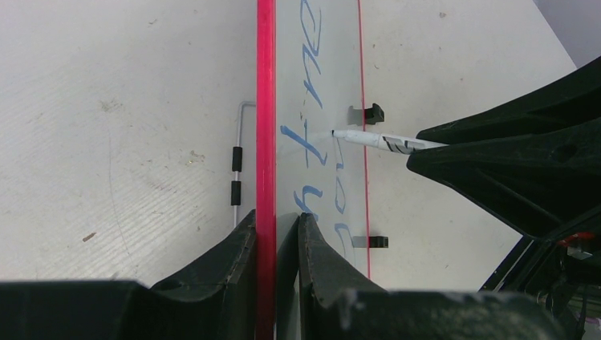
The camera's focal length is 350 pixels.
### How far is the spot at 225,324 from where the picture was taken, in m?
Depth: 0.064 m.

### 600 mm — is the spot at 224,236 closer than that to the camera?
yes

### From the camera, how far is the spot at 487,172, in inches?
The spot at 487,172 sits about 7.1 in away.

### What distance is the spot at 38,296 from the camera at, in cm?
About 3.3 cm from the camera.

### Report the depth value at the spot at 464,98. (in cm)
It's about 49.3 cm away.

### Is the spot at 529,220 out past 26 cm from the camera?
no

